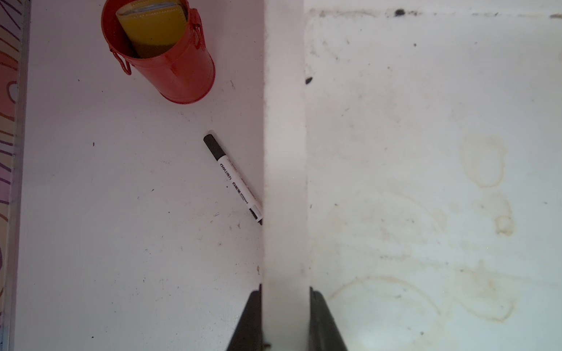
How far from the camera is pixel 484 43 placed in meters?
0.117

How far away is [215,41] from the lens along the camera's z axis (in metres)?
0.370

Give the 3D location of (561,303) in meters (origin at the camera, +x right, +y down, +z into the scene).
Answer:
(0.125, 0.054, 0.110)

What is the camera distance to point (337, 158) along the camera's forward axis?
0.114m

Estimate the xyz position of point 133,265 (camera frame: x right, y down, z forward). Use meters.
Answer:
(-0.199, 0.114, 0.333)

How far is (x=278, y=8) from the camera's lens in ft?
0.278

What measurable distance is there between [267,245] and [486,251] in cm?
10.4

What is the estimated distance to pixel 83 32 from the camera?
0.369 meters

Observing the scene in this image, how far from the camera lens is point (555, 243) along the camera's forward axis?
11.3cm

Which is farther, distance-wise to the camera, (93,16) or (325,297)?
(93,16)

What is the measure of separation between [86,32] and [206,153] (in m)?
0.261

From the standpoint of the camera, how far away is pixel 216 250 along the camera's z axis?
0.337m

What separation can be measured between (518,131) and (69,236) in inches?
18.54

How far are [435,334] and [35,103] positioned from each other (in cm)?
52.2

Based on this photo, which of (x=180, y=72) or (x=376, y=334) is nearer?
(x=376, y=334)

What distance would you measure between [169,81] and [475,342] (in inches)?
13.58

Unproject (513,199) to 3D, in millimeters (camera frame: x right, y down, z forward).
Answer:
(109, 10, 113)

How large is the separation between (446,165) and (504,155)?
29mm

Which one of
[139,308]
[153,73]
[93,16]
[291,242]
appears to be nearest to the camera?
[291,242]

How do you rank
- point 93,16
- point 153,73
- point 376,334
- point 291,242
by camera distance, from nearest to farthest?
1. point 291,242
2. point 376,334
3. point 153,73
4. point 93,16

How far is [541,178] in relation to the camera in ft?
0.376

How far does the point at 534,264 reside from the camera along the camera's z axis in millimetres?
111

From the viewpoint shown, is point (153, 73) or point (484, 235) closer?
point (484, 235)
